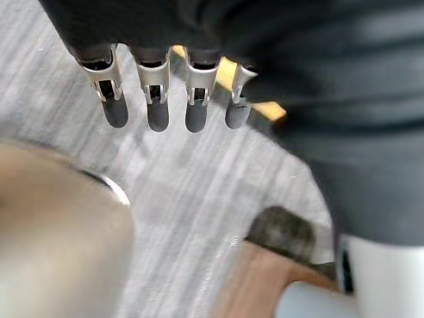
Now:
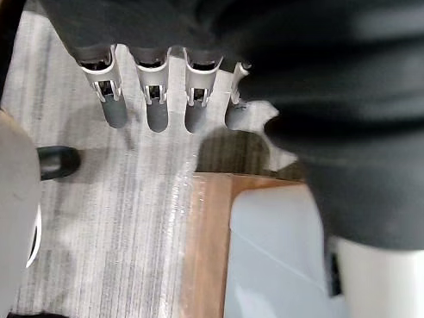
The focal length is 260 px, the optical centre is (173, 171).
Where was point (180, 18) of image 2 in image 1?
on the gripper
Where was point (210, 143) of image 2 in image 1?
[270, 221]
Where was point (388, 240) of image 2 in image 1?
on the gripper
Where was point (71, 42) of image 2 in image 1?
on the gripper
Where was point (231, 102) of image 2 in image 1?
on the gripper
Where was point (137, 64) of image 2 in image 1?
on the gripper
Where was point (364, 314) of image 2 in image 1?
on the gripper
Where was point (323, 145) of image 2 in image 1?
on the gripper
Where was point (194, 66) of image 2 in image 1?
on the gripper
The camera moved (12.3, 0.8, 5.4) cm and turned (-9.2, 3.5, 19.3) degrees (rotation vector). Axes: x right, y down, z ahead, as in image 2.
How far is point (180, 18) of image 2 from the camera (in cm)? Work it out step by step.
In image 1: it moves with the camera, so can't triangulate
Estimated depth ≈ 6.8 cm
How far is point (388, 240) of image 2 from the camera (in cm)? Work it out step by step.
In image 1: it moves with the camera, so can't triangulate
Estimated depth ≈ 5.5 cm
